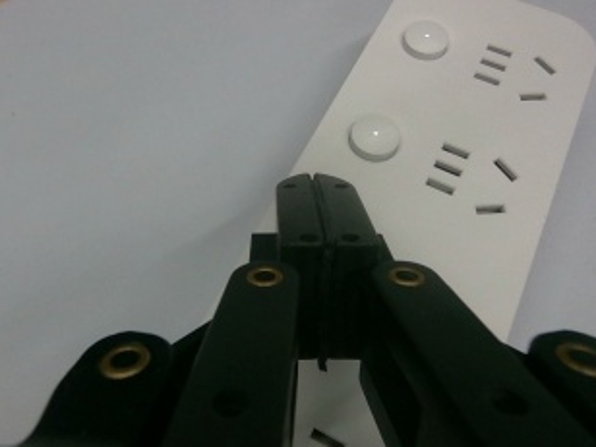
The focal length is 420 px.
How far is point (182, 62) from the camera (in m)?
0.18
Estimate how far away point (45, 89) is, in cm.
17.6
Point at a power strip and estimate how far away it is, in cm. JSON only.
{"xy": [444, 134], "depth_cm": 12.4}
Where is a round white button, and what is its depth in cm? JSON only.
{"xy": [374, 138], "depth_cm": 12.2}
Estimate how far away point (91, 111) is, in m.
0.17
